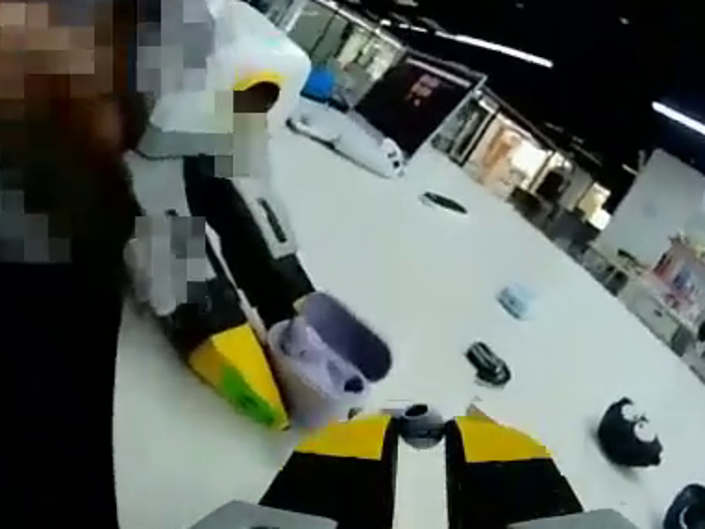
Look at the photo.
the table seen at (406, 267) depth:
15.1 inches
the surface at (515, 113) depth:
194.2 inches
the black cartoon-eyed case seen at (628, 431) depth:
9.5 inches
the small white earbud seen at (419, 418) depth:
4.6 inches
